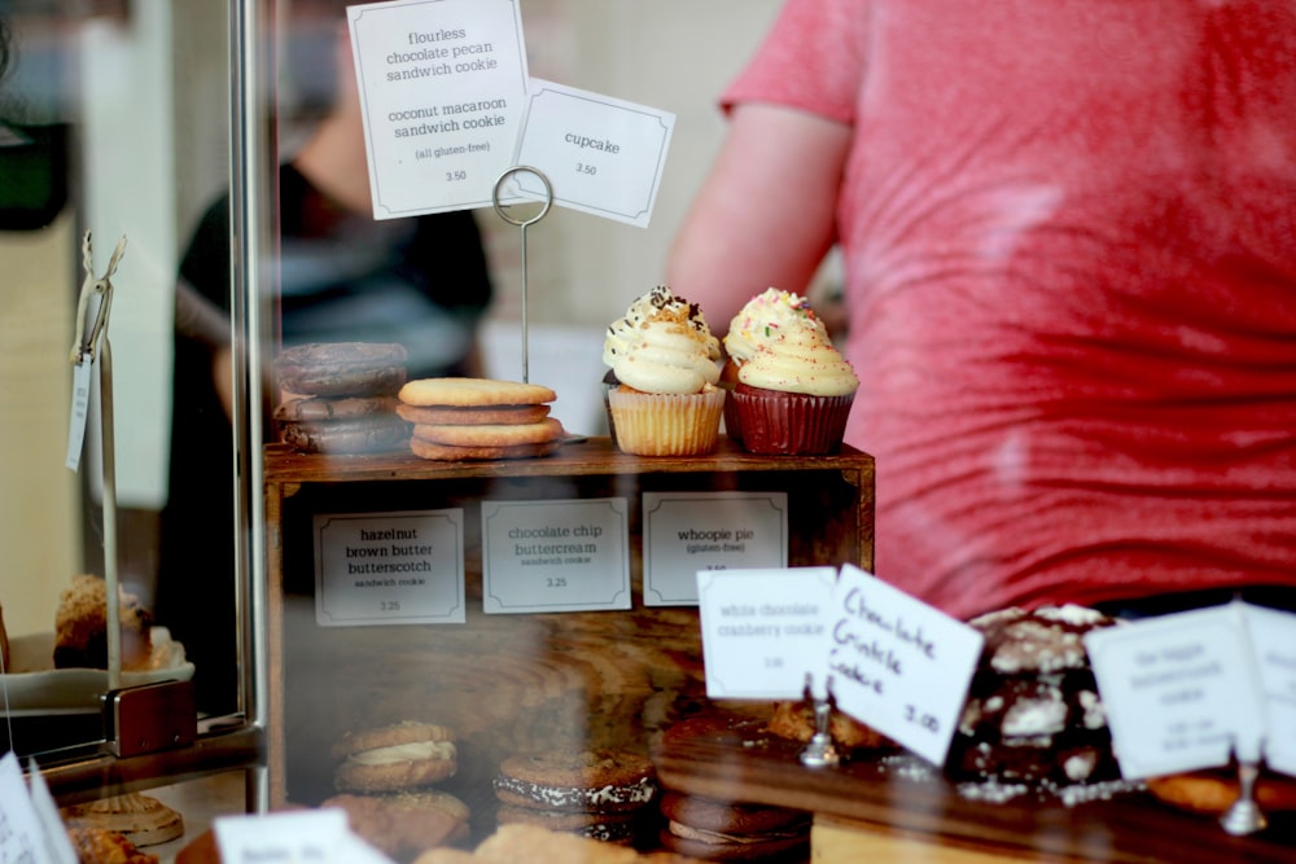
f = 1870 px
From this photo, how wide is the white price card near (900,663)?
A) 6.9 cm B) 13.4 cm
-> A
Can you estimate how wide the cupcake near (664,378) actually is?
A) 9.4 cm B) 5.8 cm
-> B
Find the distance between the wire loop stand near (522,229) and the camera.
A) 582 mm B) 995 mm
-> B
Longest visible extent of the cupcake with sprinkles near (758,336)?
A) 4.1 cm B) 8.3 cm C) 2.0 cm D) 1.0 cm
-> B
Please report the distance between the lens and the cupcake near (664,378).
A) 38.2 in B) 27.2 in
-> A
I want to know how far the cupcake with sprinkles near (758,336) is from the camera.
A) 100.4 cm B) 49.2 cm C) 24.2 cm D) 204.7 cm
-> A
